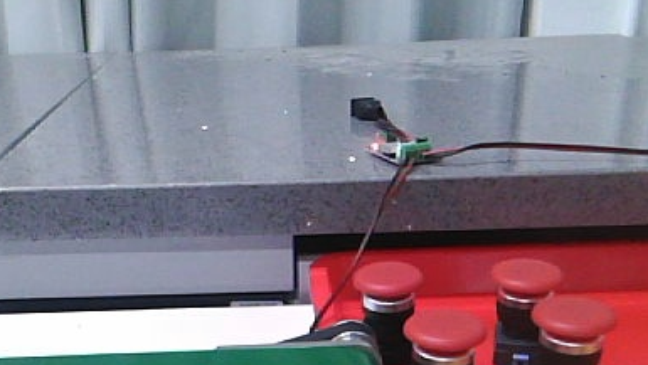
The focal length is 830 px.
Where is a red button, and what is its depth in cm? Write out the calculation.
Location: (446, 332)
Edges: (404, 331), (485, 331)
Size in the image = 485 - 404 = 81 px
Real size ≈ 3.7 cm
Distance from the camera = focal length × real size / size in the image = 830 × 3.7 / 81 = 37.9 cm
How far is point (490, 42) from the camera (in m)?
1.088
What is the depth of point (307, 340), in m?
0.414
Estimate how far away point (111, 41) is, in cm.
112.8
